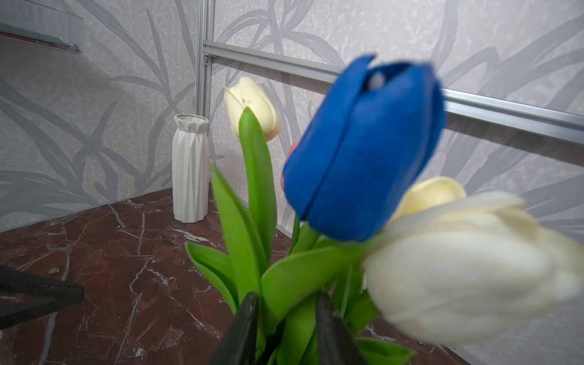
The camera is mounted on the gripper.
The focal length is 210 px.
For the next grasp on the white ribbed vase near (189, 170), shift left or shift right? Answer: Left.
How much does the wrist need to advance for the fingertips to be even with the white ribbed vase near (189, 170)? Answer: 368 millimeters.
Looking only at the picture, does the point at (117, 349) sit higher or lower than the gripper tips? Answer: Lower.
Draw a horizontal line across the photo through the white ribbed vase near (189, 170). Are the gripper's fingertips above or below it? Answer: Below.
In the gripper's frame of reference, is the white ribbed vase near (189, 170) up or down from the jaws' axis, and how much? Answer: Down: 96 millimeters.
